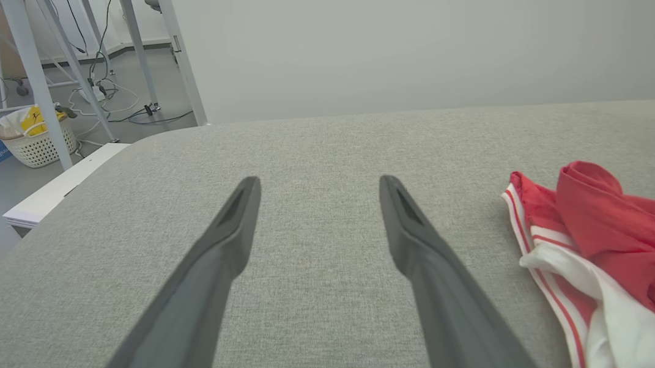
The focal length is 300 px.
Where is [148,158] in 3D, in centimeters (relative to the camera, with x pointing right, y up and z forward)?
(-25.0, 3.6, 39.8)

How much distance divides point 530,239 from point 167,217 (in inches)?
12.30

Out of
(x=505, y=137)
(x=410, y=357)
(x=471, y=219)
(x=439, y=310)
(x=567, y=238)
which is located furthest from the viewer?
(x=505, y=137)

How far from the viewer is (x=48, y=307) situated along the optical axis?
220 mm

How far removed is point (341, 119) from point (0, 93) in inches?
107.29

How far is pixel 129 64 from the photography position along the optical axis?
227.5cm

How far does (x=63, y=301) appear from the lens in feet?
0.731

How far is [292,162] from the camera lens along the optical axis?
34.4cm

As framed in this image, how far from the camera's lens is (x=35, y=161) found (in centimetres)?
111.3

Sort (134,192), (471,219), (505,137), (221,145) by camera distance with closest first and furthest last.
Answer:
(471,219), (134,192), (505,137), (221,145)

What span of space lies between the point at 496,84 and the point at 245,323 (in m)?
0.685

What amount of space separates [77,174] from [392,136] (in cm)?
82.5

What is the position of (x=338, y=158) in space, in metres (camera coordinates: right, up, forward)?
(0.013, 0.030, 0.343)

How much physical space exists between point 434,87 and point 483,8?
168 mm

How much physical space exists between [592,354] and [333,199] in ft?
0.654

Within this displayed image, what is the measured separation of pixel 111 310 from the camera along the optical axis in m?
0.215

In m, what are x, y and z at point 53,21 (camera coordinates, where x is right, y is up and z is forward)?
(-1.009, 0.599, 0.958)

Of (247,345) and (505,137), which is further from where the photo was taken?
(505,137)

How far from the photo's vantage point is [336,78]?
0.649 meters

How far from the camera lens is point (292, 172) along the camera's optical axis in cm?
32.8

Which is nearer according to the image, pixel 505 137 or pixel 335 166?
pixel 335 166

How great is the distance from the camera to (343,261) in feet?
0.773

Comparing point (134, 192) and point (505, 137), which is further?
point (505, 137)
